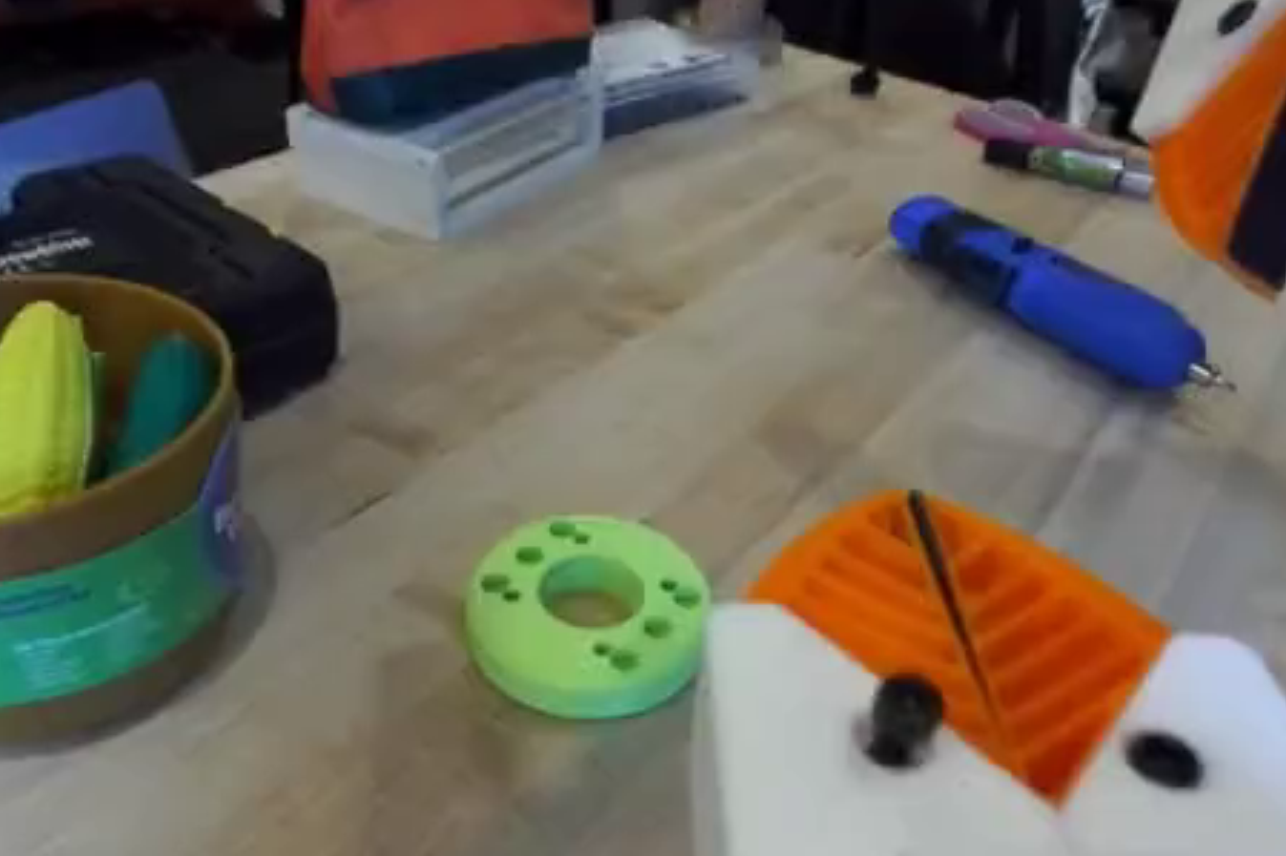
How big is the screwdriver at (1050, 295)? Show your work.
Actual size ≈ 21.6 cm
Edges: (892, 216), (1230, 385)
Size in pixels = √((1230 − 892)² + (385 − 216)²) = 378 px
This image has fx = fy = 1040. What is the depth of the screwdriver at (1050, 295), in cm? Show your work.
Distance = focal length × actual size / size in pixels = 1040 × 21.6 / 378 = 59.4 cm
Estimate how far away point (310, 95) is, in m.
0.600
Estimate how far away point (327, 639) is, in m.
0.369
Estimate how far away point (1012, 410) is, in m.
0.528
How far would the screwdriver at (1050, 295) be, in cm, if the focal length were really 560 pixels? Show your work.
Distance = focal length × actual size / size in pixels = 560 × 21.6 / 378 = 32.0 cm
